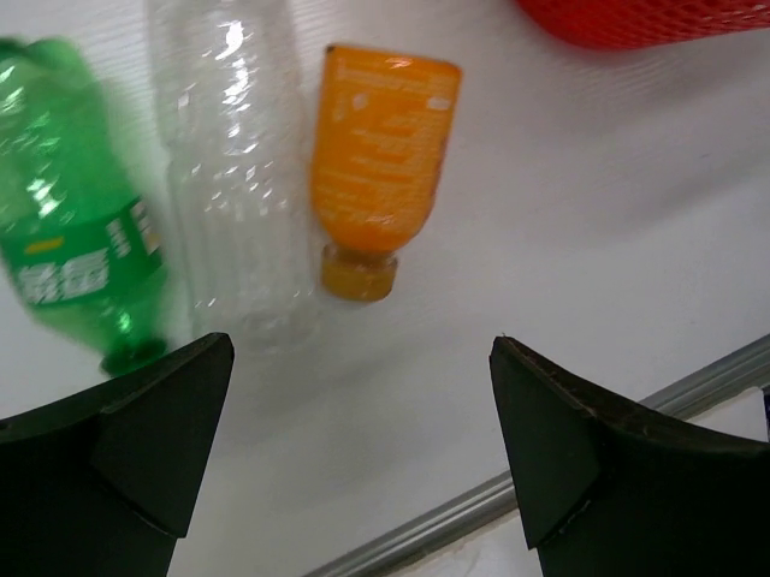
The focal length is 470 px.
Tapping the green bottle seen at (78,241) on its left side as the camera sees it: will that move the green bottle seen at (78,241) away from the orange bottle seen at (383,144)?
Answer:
no
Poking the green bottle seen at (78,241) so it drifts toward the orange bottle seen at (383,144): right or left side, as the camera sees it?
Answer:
left
